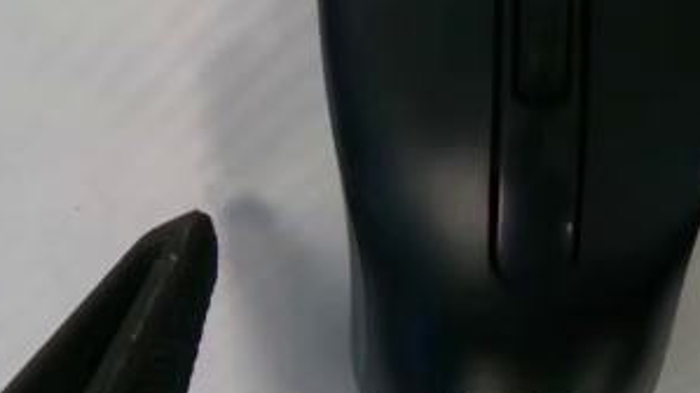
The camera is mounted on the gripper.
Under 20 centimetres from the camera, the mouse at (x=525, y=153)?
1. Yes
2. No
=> 1.
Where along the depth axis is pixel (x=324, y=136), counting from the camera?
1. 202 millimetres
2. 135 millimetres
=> 2.
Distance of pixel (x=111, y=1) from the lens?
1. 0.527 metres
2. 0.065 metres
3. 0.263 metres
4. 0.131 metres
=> 4.
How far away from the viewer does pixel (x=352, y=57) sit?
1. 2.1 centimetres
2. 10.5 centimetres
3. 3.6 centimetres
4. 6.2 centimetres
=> 2.
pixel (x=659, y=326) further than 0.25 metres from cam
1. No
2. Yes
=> 1.
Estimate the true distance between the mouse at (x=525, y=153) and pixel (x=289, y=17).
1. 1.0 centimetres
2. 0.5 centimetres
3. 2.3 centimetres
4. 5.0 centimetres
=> 4.
